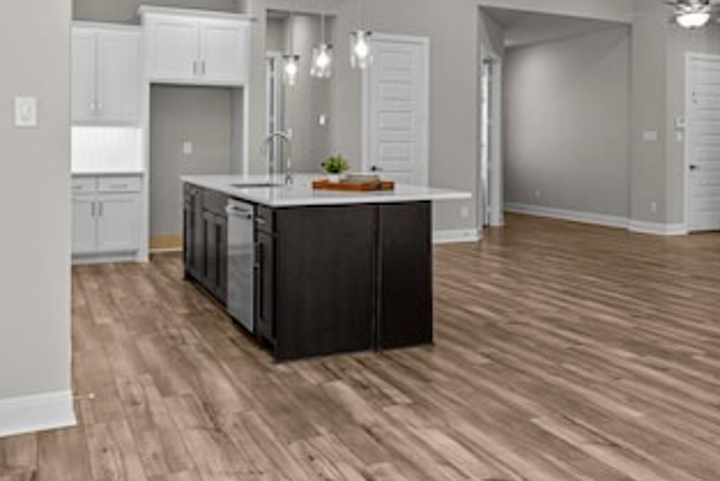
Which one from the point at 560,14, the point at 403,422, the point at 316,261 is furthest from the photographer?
the point at 560,14

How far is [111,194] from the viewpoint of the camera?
7294mm

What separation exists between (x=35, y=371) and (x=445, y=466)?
5.66 feet

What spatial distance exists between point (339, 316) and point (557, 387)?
4.07 ft

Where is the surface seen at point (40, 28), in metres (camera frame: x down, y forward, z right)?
(-0.88, 3.03, -1.31)

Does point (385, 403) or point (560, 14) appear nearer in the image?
point (385, 403)

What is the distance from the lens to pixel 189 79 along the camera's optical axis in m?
7.51

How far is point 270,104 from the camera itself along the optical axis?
853 cm

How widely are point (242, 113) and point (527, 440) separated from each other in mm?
5637

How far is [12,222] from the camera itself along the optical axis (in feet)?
10.2

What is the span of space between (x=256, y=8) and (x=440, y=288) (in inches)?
149

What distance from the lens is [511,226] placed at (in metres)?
10.1

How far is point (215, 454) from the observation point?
2906mm

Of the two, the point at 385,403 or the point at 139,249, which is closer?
the point at 385,403

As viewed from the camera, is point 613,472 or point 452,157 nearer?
point 613,472

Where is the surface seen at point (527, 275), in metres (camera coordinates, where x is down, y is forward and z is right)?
(0.29, 6.51, 1.49)

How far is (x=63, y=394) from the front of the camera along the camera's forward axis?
3.25 metres

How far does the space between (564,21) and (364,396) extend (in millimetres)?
7428

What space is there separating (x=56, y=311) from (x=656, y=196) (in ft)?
25.8

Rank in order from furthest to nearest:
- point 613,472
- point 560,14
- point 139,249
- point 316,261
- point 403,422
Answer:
1. point 560,14
2. point 139,249
3. point 316,261
4. point 403,422
5. point 613,472

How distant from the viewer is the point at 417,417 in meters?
3.25

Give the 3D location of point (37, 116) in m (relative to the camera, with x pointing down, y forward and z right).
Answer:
(-0.52, 3.07, -1.32)

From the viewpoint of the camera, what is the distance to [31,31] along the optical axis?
9.89 feet
